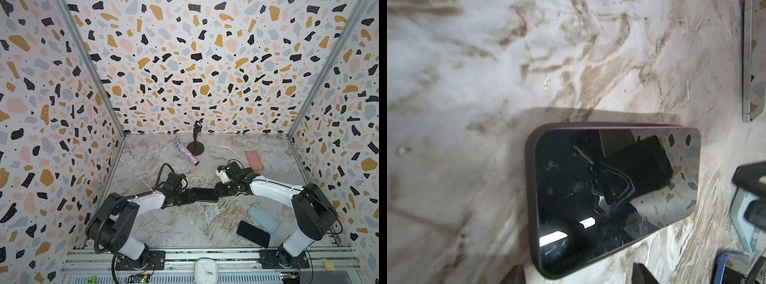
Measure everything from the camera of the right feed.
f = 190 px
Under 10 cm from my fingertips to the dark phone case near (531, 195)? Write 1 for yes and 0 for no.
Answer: 1
